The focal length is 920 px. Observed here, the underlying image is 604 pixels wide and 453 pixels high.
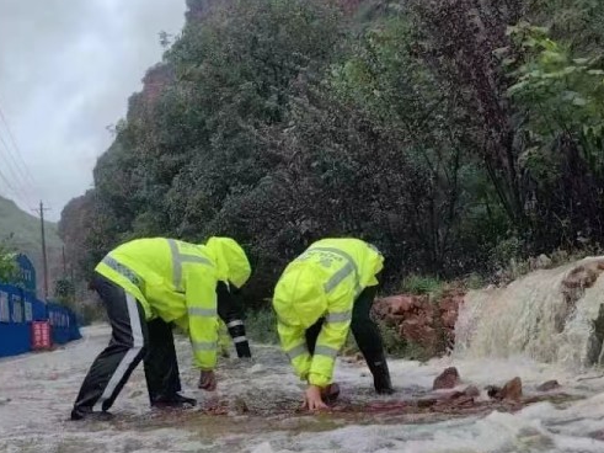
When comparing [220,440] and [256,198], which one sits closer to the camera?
[220,440]

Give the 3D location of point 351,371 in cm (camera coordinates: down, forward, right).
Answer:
(154, 977, 52)

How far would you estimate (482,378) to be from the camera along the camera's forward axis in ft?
25.1

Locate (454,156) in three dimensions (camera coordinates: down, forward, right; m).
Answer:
(-1.06, 13.94, 2.33)

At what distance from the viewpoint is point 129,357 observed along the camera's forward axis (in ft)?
19.6

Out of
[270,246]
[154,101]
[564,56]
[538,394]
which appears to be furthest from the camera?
[154,101]

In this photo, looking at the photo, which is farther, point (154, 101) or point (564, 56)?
point (154, 101)

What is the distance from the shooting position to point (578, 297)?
300 inches

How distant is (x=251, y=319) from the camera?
71.9 feet

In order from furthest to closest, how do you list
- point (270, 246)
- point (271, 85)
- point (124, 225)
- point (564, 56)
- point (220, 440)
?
point (124, 225), point (271, 85), point (270, 246), point (564, 56), point (220, 440)

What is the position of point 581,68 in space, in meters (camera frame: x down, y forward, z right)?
(-1.67, 9.61, 2.95)

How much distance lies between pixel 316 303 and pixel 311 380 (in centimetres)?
52

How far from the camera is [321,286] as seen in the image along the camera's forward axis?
554 cm

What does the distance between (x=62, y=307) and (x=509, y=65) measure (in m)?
37.6

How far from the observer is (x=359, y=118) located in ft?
48.4

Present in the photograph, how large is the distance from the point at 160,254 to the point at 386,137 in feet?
28.4

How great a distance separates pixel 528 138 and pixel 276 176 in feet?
27.5

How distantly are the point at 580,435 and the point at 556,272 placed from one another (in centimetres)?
454

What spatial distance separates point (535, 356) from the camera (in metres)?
8.02

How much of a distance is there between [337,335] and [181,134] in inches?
823

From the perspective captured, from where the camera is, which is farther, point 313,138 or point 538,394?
point 313,138

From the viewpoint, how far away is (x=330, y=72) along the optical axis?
19.5 metres

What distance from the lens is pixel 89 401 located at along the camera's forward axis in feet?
20.2
